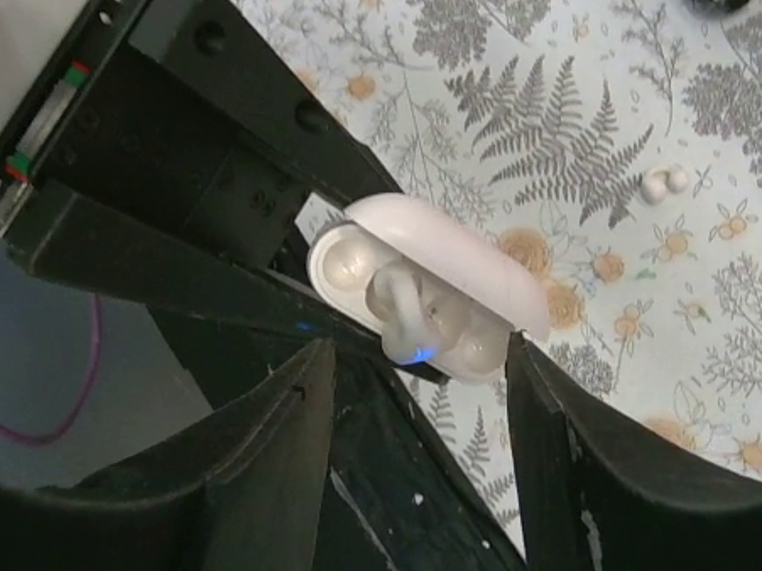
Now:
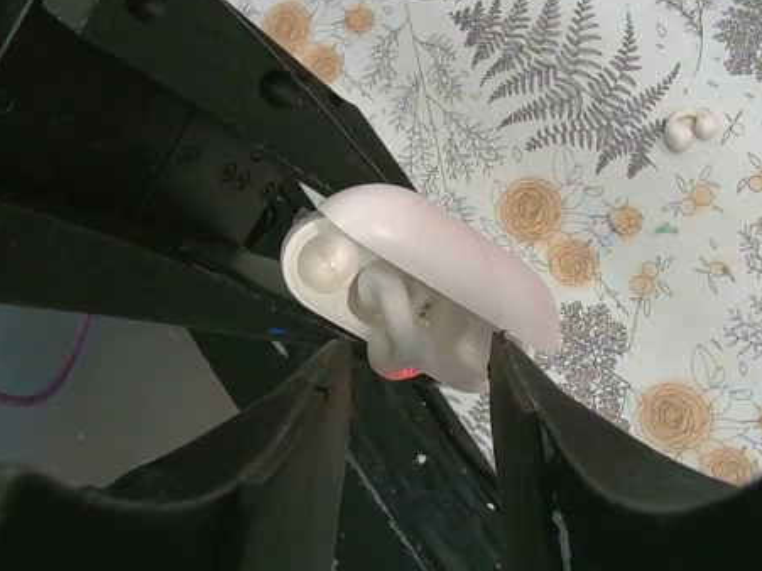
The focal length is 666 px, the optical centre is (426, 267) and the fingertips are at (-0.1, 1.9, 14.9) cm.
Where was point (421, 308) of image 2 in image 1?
[428, 310]
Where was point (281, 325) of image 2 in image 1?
[306, 320]
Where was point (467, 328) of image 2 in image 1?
[469, 328]
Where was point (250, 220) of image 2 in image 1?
[274, 245]
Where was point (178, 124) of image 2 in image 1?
[219, 153]
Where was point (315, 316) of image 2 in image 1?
[336, 313]
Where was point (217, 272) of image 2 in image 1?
[252, 273]
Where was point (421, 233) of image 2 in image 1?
[435, 234]
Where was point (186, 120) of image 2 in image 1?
[226, 150]
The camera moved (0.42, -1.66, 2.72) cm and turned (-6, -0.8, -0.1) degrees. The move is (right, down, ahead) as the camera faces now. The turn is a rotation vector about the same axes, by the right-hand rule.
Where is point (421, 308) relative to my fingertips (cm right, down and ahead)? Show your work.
Match in image 1: (428, 310)
Lens distortion: small
Without the rotation = (428, 310) rotated by (6, 0.8, 0.1) degrees = (437, 240)
Disparity in y = 240 - 308 = -68 px
Pixels from centre = 240 - 267 = -27 px
Depth = (focal length * move down - pixels from centre * move ahead) / disparity = (666 * (-1.66) - (-27) * 2.72) / (-68) = (-1105.56 - (-73.44)) / (-68) = -1032.12 / (-68) = 15.2 cm
Right of the camera = (x - centre x) * depth / focal length = (421 - 426) * 15.2 / 666 = -0.1 cm
Down from the camera = (y - centre y) * depth / focal length = (308 - 267) * 15.2 / 666 = 0.9 cm
From the fingertips = (right, down, depth) - fingertips = (-0.1, 0.9, 15.2) - (-0.1, 1.9, 14.9) = (0.0, -1.0, 0.3) cm
Is that point where the fingertips would close? maybe
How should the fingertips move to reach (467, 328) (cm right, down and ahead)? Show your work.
Match in image 1: (469, 328)
Lens distortion: small
Without the rotation = (469, 328) rotated by (6, 0.8, 0.1) degrees = (478, 258)
Disparity in y = 258 - 328 = -70 px
Pixels from centre = 258 - 267 = -9 px
Depth = (focal length * move down - pixels from centre * move ahead) / disparity = (666 * (-1.66) - (-9) * 2.72) / (-70) = (-1105.56 - (-24.48)) / (-70) = -1081.08 / (-70) = 15.4 cm
Right of the camera = (x - centre x) * depth / focal length = (467 - 426) * 15.4 / 666 = 0.9 cm
Down from the camera = (y - centre y) * depth / focal length = (328 - 267) * 15.4 / 666 = 1.4 cm
From the fingertips = (right, down, depth) - fingertips = (0.9, 1.4, 15.4) - (-0.1, 1.9, 14.9) = (1.0, -0.5, 0.5) cm
Is that point where the fingertips would close? maybe
